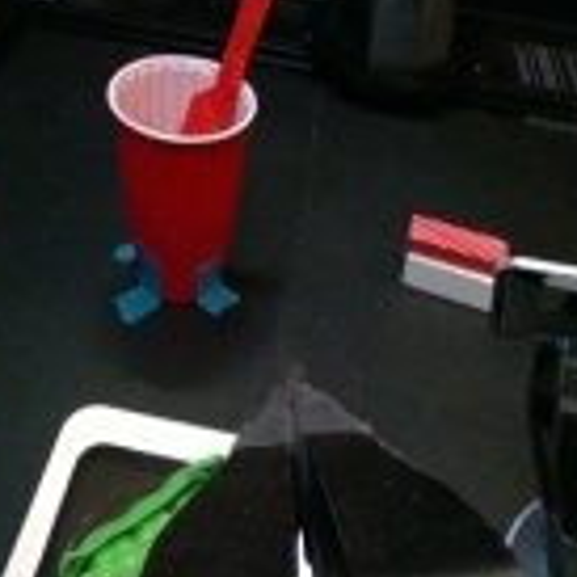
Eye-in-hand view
how much farther is the spot at (410,103) compared to the spot at (191,267)
Round it. Use a full sentence.
The depth of the spot at (410,103) minus the depth of the spot at (191,267) comes out to 23 cm.
how far apart the spot at (410,103) and the spot at (191,267)
Round it. Use a full sentence.
The segment joining the spot at (410,103) and the spot at (191,267) has a length of 34 cm.
Say the depth of the spot at (393,132). Round it. Use a full sentence.
From where the picture was taken, the spot at (393,132) is about 68 cm away.
Distance of the spot at (558,221) relative to the spot at (393,56)? Round it. Use a full sentence.
The Euclidean distance from the spot at (393,56) to the spot at (558,221) measures 21 cm.
How far is the spot at (393,132) from the spot at (343,98)? Round it. Use a full sentence.
The distance of the spot at (393,132) from the spot at (343,98) is about 7 cm.
